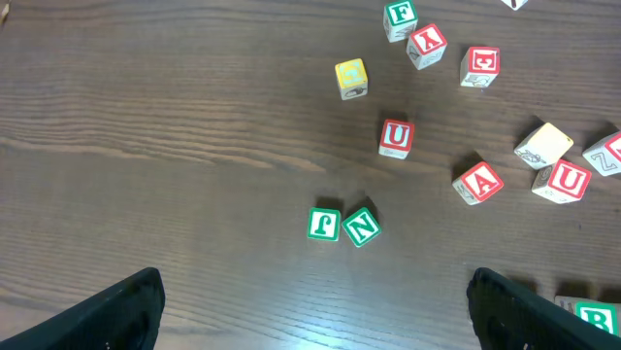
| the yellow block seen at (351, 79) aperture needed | 3.1 centimeters |
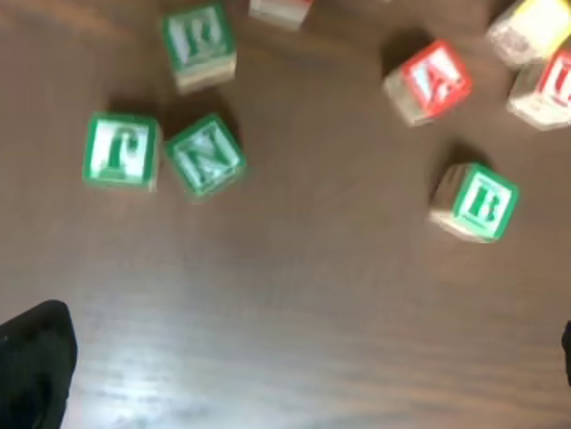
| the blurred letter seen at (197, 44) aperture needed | 3.0 centimeters |
